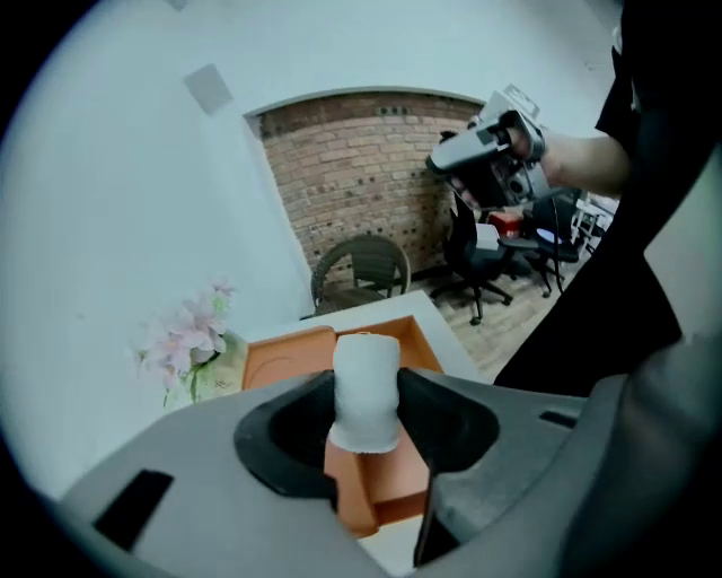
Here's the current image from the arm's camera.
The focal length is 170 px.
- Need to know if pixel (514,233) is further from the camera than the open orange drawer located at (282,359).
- Yep.
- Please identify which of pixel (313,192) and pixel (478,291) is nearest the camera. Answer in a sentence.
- Pretty sure it's pixel (313,192).
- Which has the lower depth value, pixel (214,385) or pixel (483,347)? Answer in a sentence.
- Pixel (214,385) is nearer the lens.
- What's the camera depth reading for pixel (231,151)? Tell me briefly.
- Approximately 557 millimeters.
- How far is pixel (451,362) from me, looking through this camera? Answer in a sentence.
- It's roughly 253 millimeters from the lens.
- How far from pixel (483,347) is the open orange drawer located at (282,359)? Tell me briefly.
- Looks like 1314 millimeters.
